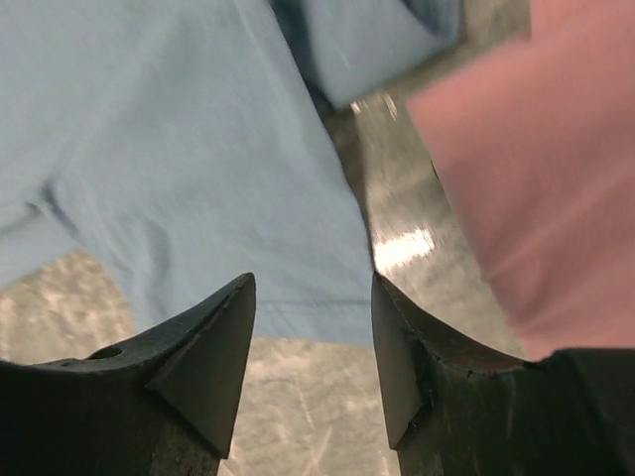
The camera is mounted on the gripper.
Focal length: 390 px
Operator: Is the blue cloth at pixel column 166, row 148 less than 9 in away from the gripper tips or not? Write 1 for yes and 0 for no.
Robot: 1
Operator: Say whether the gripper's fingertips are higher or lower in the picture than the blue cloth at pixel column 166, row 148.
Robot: lower
